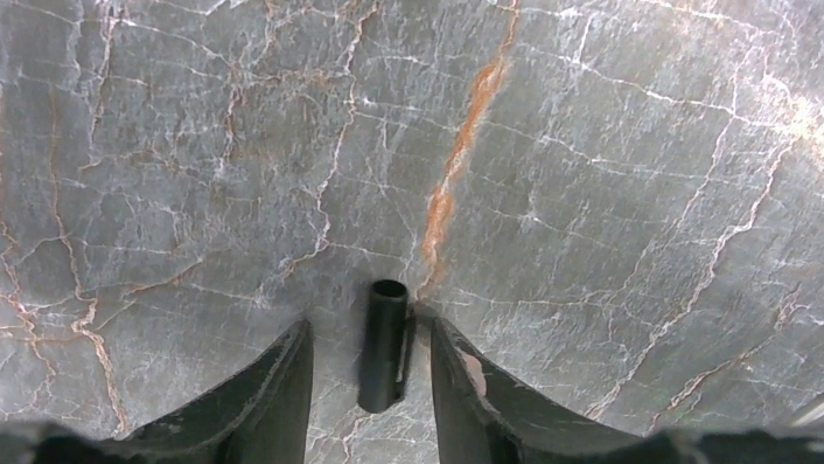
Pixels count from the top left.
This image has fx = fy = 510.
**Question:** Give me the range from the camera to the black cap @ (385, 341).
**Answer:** ~15 centimeters.

